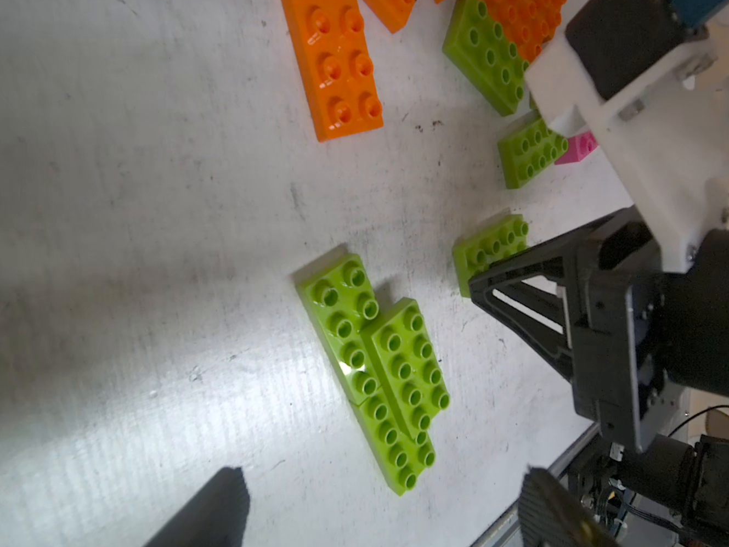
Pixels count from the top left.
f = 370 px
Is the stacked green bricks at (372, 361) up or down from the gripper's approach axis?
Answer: Move down.
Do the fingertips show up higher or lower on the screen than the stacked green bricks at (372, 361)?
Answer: In the frame, the fingertips appear lower than the stacked green bricks at (372, 361).
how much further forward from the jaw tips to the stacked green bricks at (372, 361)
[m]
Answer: Around 0.080 m to go.
